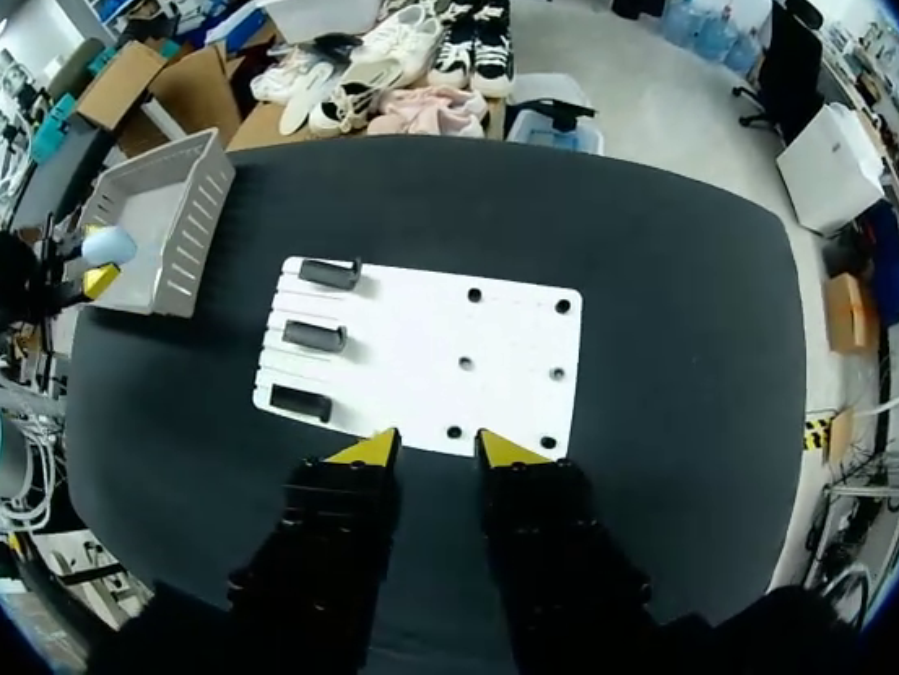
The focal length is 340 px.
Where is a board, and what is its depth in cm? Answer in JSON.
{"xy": [514, 344], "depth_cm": 29.2}
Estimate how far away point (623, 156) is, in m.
1.243
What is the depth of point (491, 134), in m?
0.696
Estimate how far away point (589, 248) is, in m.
0.321
